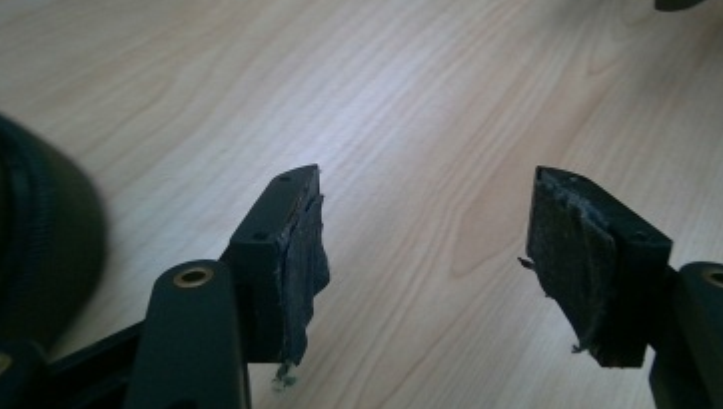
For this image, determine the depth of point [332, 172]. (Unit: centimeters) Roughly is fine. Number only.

17

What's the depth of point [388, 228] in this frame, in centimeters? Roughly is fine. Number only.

16

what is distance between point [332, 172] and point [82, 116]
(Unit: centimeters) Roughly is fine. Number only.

9

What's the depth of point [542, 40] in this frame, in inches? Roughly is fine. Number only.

8

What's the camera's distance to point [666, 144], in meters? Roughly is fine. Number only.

0.20

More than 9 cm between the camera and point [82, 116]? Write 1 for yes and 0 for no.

1

